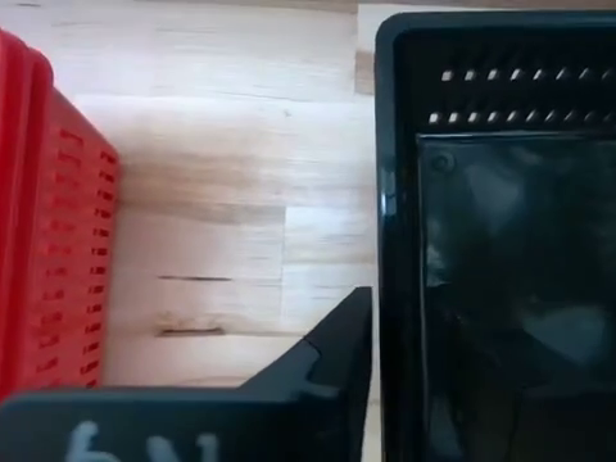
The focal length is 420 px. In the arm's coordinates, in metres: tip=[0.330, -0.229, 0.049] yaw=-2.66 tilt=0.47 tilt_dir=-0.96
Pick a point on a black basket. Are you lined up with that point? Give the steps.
Black basket: at (574, 122)
Where the gripper would land: (406, 307)
Offset right in the picture: about 0.063 m
Offset up in the picture: about 0.064 m
Picture right, in the arm's axes = (cos(yaw), sin(yaw)) = (cos(-2.66), sin(-2.66)) = (-0.886, -0.463)
Picture up, in the arm's axes = (-sin(yaw), cos(yaw)) = (0.463, -0.886)
Move = offset right * picture right + offset up * picture up = 0.063 * (-0.886, -0.463) + 0.064 * (0.463, -0.886) = (-0.026, -0.086) m
New position = tip + move = (0.330, -0.229) + (-0.026, -0.086) = (0.304, -0.315) m
Length of the move = sqrt((-0.026)^2 + (-0.086)^2) = 0.090 m
Lined up (within 0.02 m)? 0.090 >= 0.02, so no
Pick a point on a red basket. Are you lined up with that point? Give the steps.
Red basket: at (32, 159)
Where the gripper would land: (406, 307)
Offset right in the picture: about -0.099 m
Offset up in the picture: about 0.038 m
Picture right, in the arm's axes = (cos(yaw), sin(yaw)) = (cos(-2.66), sin(-2.66)) = (-0.886, -0.463)
Picture up, in the arm's axes = (-sin(yaw), cos(yaw)) = (0.463, -0.886)
Move = offset right * picture right + offset up * picture up = -0.099 * (-0.886, -0.463) + 0.038 * (0.463, -0.886) = (0.105, 0.012) m
New position = tip + move = (0.330, -0.229) + (0.105, 0.012) = (0.435, -0.217) m
Length of the move = sqrt(0.105^2 + 0.012^2) = 0.106 m
Lined up (within 0.02 m)? 0.106 >= 0.02, so no
